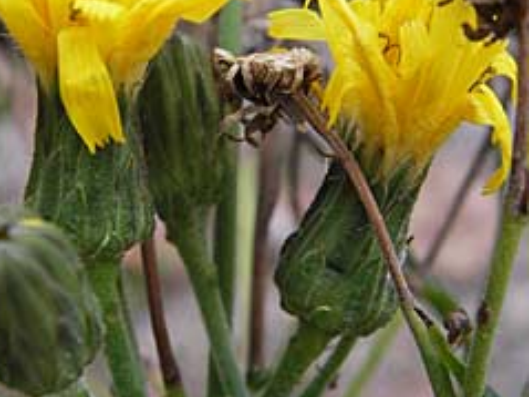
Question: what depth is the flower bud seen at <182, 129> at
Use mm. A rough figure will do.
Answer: 156 millimetres

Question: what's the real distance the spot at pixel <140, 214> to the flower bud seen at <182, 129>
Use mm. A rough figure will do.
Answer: 8 millimetres

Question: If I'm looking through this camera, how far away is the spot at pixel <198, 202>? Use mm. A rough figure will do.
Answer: 159 millimetres

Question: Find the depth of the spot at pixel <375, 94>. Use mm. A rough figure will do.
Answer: 147 millimetres

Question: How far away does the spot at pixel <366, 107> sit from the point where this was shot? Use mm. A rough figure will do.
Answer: 148 millimetres

